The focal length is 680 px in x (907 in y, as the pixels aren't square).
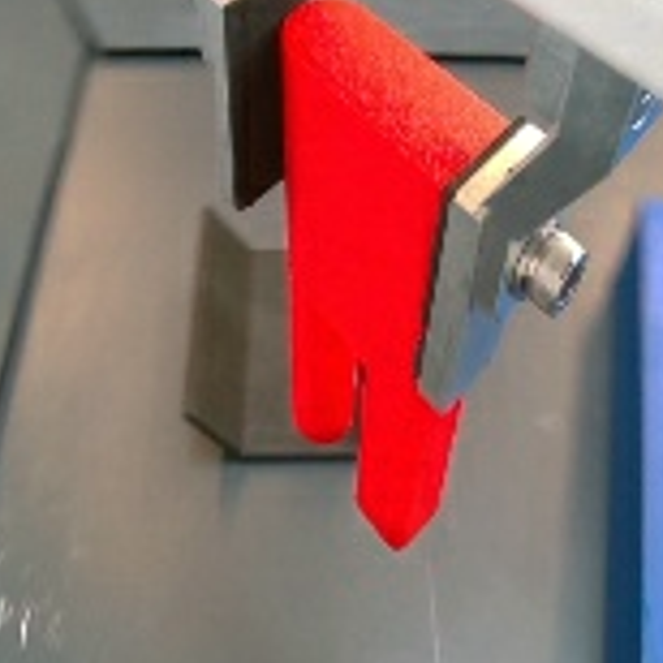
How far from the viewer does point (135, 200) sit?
48.1 centimetres

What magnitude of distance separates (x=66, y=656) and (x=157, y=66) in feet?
1.207

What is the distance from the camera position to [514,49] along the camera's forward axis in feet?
1.842

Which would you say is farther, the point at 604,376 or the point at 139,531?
the point at 604,376

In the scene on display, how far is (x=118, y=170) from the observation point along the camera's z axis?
0.495m

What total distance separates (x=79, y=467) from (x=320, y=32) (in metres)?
0.292

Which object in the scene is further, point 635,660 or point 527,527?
point 527,527

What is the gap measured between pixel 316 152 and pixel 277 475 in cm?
24.8

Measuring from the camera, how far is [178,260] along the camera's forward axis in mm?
454

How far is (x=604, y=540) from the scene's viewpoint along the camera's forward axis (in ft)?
1.184

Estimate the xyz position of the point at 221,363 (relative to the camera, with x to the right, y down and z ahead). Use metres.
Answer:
(-0.063, 0.014, 0.384)

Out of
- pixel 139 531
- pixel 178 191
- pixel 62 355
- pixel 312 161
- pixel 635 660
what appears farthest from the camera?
pixel 178 191

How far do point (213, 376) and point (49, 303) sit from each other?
13.5 centimetres

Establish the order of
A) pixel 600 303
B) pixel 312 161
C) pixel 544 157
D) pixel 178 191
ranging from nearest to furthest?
pixel 544 157
pixel 312 161
pixel 600 303
pixel 178 191

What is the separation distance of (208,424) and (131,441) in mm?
57

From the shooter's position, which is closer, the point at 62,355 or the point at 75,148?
the point at 62,355

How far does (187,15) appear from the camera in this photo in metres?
0.557

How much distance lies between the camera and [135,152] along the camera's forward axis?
50.6cm

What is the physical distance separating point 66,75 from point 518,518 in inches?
16.45

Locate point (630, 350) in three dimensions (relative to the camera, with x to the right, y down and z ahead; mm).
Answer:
(167, 8, 382)

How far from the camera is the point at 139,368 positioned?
0.410 meters

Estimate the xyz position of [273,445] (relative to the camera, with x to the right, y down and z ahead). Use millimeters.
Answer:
(-33, 48, 376)

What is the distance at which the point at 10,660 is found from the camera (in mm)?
320
